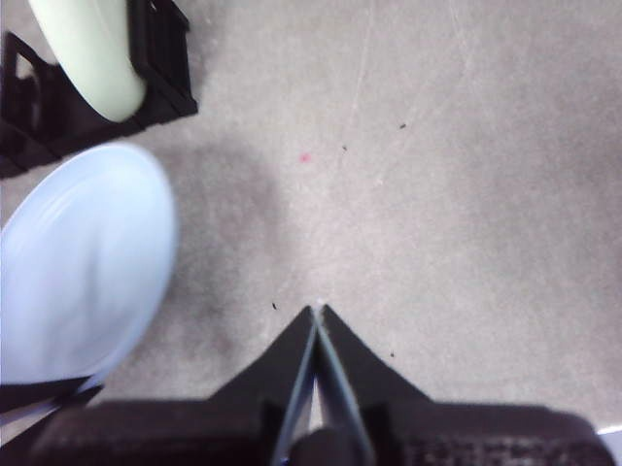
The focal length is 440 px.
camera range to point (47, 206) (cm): 37.2
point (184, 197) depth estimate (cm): 41.3
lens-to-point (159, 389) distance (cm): 36.6
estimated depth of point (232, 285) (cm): 37.3
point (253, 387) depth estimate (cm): 8.3
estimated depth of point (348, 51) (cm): 40.5
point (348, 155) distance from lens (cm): 37.6
